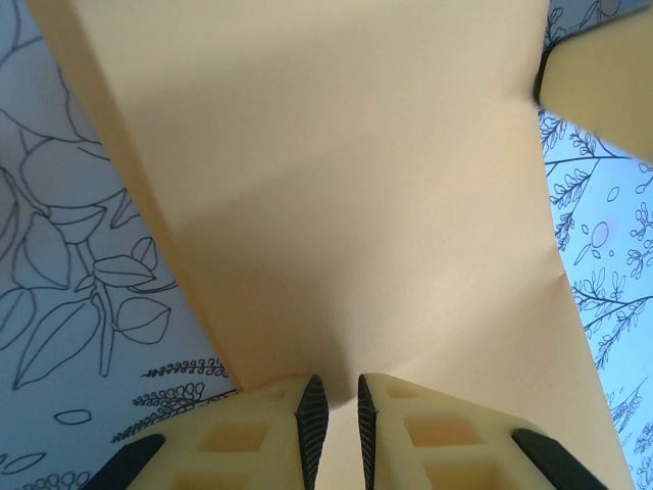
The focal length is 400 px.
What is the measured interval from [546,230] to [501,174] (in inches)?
1.05

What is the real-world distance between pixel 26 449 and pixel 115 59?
0.067 m

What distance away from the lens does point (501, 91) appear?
0.098 metres

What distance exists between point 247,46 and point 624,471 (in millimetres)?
224

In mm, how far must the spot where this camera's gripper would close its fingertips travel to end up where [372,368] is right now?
11

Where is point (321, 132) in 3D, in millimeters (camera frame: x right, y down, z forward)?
(-2, -22, 78)

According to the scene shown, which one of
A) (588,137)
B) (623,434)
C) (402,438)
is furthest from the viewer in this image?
(623,434)

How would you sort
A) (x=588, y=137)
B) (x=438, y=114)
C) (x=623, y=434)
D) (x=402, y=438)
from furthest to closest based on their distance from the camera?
(x=623, y=434)
(x=588, y=137)
(x=438, y=114)
(x=402, y=438)

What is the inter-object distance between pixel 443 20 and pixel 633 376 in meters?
0.169

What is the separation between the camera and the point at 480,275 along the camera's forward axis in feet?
0.352

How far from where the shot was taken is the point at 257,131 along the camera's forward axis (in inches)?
2.87

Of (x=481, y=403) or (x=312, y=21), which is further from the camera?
(x=481, y=403)

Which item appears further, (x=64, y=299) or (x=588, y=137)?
(x=588, y=137)

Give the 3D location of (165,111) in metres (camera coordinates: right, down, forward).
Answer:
(-0.027, -0.022, 0.066)

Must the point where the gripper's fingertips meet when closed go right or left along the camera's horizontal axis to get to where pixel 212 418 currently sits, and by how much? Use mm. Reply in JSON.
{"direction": "left", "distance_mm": 22}

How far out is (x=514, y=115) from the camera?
0.101m

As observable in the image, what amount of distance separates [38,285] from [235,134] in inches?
1.60

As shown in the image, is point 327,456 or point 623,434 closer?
point 327,456

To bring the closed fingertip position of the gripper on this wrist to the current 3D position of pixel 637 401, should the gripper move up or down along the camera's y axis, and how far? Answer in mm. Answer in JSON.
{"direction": "down", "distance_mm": 35}

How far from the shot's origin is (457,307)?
0.349 feet

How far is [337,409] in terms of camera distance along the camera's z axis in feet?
0.317

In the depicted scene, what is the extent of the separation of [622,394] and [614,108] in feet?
0.458

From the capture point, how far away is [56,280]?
6.4 centimetres

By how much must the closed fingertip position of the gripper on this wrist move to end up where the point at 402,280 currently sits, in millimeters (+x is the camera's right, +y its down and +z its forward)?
(16, -26, 2)

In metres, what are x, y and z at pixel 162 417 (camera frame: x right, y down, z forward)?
(-0.033, 0.034, 0.078)

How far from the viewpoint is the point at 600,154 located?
0.400 feet

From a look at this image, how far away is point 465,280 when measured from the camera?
0.346 ft
